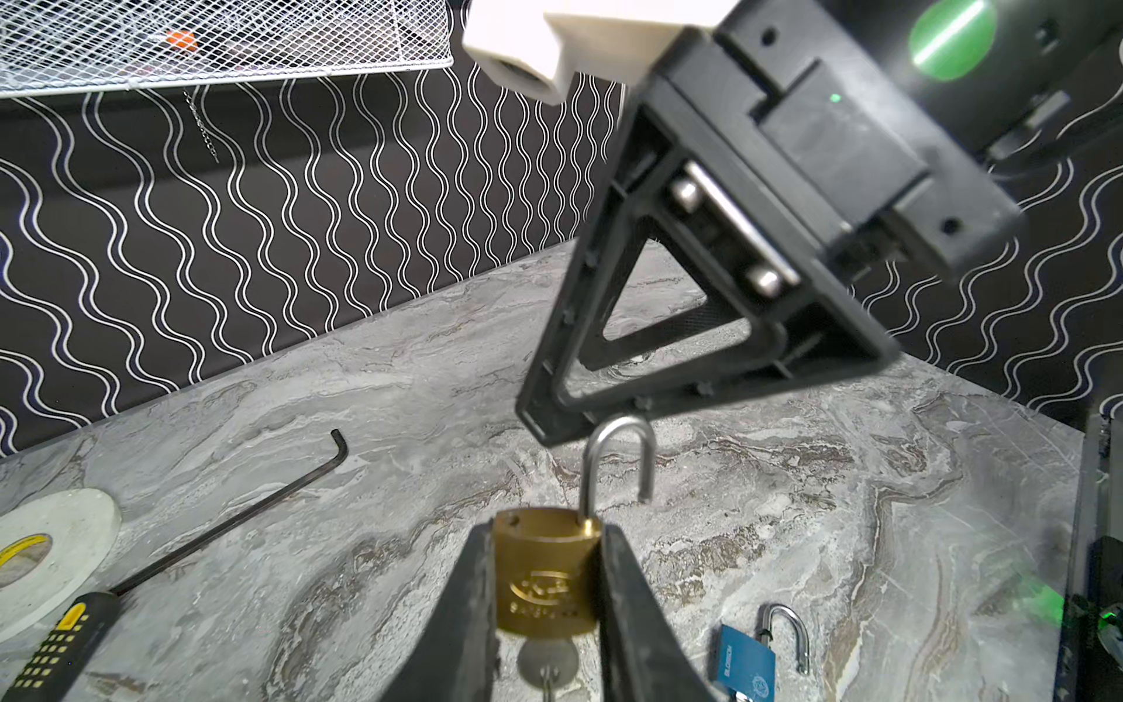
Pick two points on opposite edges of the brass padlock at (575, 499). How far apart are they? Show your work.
Physical size ≈ 4.6 cm
Opposite edges: (518, 633), (611, 418)
Size in pixels = √((611 − 518)² + (633 − 418)²) = 234 px
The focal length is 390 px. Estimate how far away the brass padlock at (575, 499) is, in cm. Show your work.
Depth = focal length × physical size ÷ size in pixels = 390 × 4.6 ÷ 234 = 7.7 cm
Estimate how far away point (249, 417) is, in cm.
44.2
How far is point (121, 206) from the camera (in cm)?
41.0
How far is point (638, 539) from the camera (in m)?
0.345
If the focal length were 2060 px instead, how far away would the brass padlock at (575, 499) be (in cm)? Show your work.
Depth = focal length × physical size ÷ size in pixels = 2060 × 4.6 ÷ 234 = 40.5 cm
